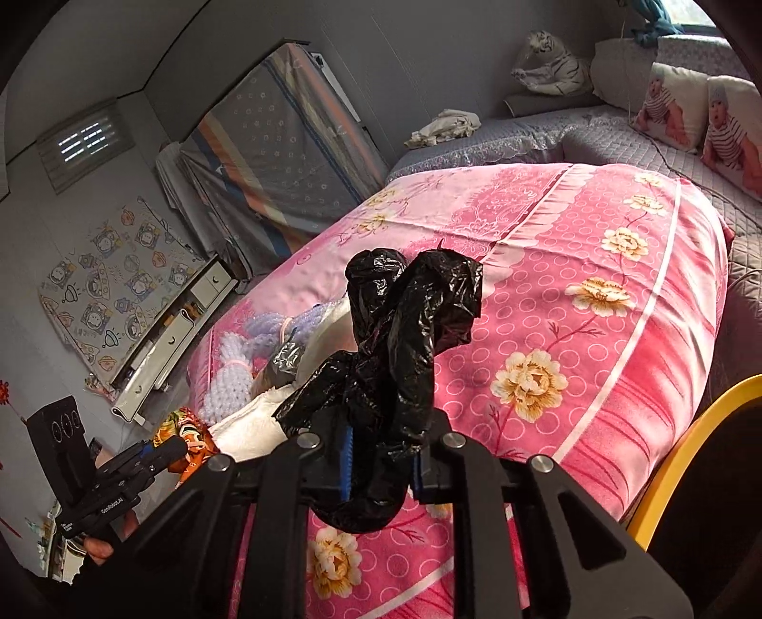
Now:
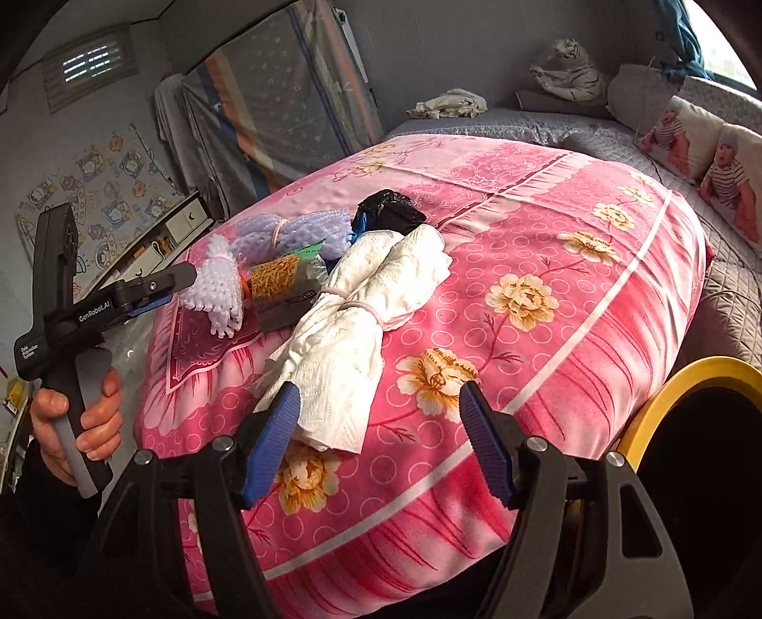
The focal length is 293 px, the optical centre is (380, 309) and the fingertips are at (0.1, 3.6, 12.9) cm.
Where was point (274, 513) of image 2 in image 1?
[311, 597]
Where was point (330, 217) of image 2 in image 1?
[330, 314]
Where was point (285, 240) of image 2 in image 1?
[292, 340]
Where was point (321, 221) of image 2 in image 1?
[322, 319]
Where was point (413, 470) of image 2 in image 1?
[423, 565]
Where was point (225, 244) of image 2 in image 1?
[237, 346]
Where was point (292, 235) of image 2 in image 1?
[298, 336]
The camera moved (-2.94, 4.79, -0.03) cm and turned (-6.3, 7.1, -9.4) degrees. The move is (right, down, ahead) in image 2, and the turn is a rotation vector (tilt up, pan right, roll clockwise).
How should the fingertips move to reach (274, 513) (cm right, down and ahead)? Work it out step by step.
Match in image 1: (311, 597)
Lens distortion: too large to triangulate
Depth by eye ≈ 12.4 cm
Right of the camera ≈ -5.8 cm
Down from the camera ≈ 11.1 cm
From the fingertips = (right, down, depth) - fingertips = (-5.8, 11.1, 12.4) - (0.1, 3.6, 12.9) = (-5.9, 7.5, -0.5) cm
Between the fingers? no
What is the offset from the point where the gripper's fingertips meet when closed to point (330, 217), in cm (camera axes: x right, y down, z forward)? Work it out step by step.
Match in image 1: (330, 314)
Lens distortion: small
Corrected for the turn = (330, 314) rotated by (6.3, -7.1, 9.4) degrees = (294, 270)
Disparity in y = 270 - 217 = 53 px
Pixels from centre = 270 - 309 = -39 px
Depth = (focal length · move down - pixels from centre · move ahead) / disparity = (293 · 4.79 - (-39) · (-0.03)) / 53 = (1403.47 - 1.17) / 53 = 1402.3 / 53 = 26.5 cm
Right of the camera ≈ -4.7 cm
Down from the camera ≈ -8.7 cm
From the fingertips = (right, down, depth) - fingertips = (-4.7, -8.7, 26.5) - (0.1, 3.6, 12.9) = (-4.8, -12.3, 13.6) cm
Between the fingers? no
